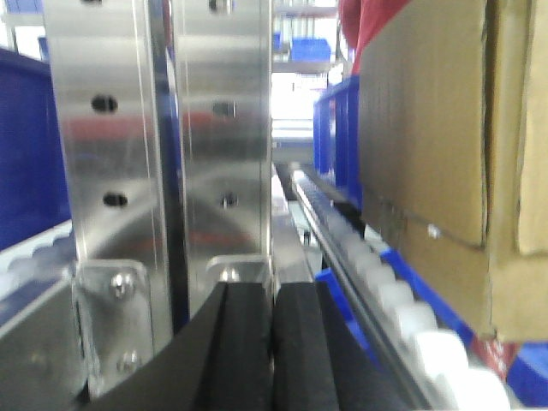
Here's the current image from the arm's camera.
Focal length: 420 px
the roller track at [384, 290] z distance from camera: 33.0 cm
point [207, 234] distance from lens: 24.1 cm
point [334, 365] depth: 7.8 cm
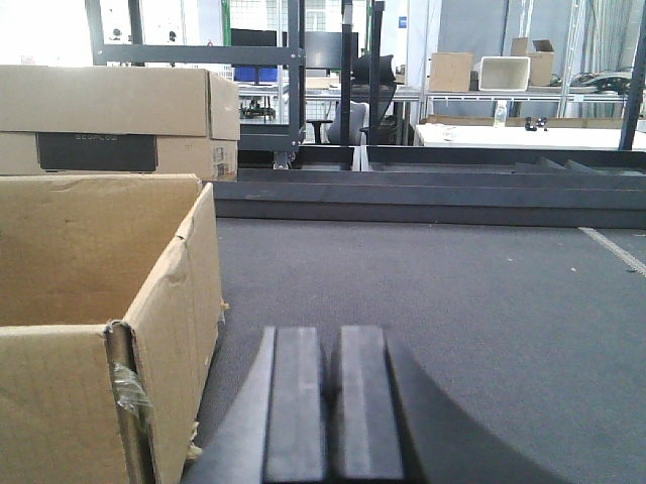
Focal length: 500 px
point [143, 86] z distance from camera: 97.0 cm
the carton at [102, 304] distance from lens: 58.6 cm
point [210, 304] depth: 52.5 cm
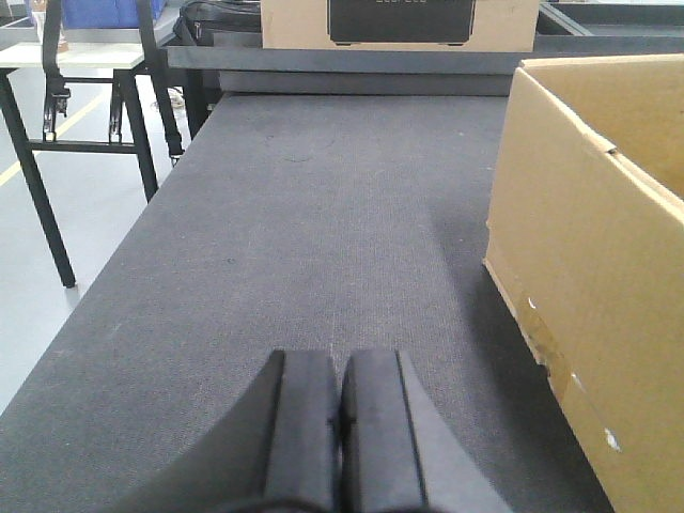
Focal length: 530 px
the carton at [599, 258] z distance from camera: 31.8 cm
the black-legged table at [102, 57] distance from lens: 139.8 cm
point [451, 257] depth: 55.7 cm
